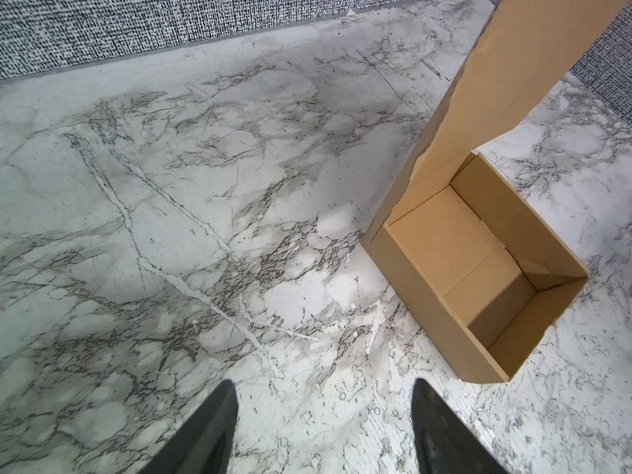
[request] 140mm — is the spot at pixel (561, 244) closer than that to the camera? Reply YES or NO.
[reply] NO.
[request] From where the camera is, is the spot at pixel (146, 425) the more distant one compared to the spot at pixel (630, 221)? Reply YES or NO.
[reply] NO.
[request] In this image, is the spot at pixel (604, 224) over 800mm away from the camera? Reply YES or NO.
[reply] NO.
[request] What's the distance between the spot at pixel (561, 244) and the spot at pixel (537, 289)?
[reply] It comes to 58mm.
[request] Can you tell how far the spot at pixel (537, 289) is from the camera?
[reply] Estimated at 287mm.
